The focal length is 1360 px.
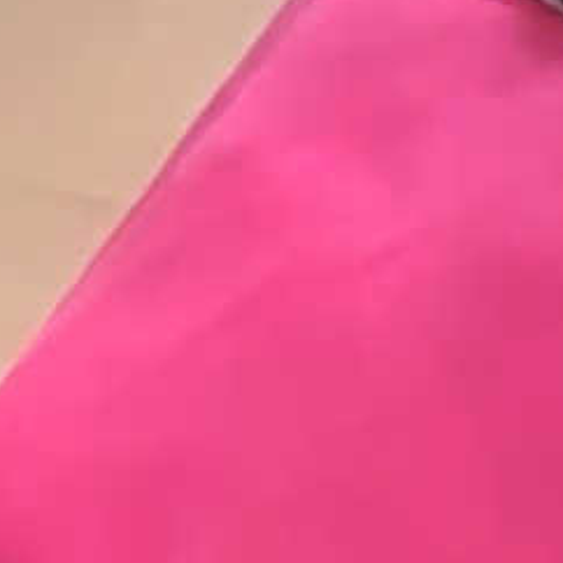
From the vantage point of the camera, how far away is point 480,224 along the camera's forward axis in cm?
53.8

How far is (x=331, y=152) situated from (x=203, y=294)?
82 millimetres

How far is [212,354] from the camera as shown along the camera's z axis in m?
0.530

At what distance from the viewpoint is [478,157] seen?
0.558 metres

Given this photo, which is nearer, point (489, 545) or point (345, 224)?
point (489, 545)

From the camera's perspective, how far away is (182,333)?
539 mm

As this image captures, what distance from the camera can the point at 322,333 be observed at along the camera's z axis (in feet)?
1.714

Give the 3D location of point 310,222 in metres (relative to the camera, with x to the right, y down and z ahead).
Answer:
(0.012, -0.024, 0.553)

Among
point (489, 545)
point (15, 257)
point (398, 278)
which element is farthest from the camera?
point (15, 257)

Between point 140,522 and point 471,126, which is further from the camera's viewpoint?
point 471,126

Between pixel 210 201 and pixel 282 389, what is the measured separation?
0.373ft

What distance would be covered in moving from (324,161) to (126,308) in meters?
0.102

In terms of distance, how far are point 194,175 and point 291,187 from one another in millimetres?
64

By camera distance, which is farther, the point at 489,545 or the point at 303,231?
the point at 303,231

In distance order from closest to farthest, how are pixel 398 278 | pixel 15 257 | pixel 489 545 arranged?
pixel 489 545, pixel 398 278, pixel 15 257

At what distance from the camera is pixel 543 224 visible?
0.531m

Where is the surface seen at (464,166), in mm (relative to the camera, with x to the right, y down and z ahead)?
(75, -47, 555)

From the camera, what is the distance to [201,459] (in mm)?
503

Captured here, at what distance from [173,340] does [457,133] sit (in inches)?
5.75

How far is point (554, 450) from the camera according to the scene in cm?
46.7

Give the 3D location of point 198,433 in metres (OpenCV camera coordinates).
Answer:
(-0.031, 0.057, 0.511)

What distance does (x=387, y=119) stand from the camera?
0.569 m

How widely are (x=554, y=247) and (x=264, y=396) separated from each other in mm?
127
